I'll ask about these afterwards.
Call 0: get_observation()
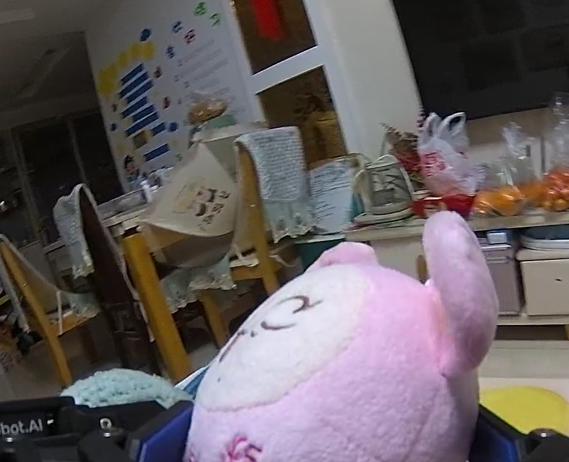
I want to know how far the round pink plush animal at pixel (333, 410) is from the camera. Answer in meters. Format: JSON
{"result_m": 0.08}
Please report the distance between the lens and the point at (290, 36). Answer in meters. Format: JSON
{"result_m": 1.77}
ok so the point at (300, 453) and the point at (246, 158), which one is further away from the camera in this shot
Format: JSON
{"result": "point at (246, 158)"}
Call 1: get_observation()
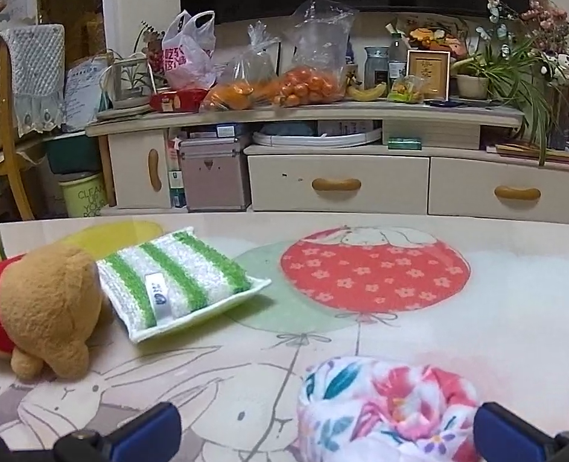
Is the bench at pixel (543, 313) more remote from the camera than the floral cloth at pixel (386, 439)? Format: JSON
{"result": true}
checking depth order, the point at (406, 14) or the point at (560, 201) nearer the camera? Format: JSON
{"result": "point at (560, 201)"}
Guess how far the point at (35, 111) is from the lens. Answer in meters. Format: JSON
{"result_m": 1.41}
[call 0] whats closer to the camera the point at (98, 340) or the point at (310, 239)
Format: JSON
{"result": "point at (310, 239)"}
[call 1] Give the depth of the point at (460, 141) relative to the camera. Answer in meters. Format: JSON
{"result_m": 1.16}
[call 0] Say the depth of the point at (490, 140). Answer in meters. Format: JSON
{"result_m": 1.33}
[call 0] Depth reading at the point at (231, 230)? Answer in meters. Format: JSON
{"result_m": 1.65}
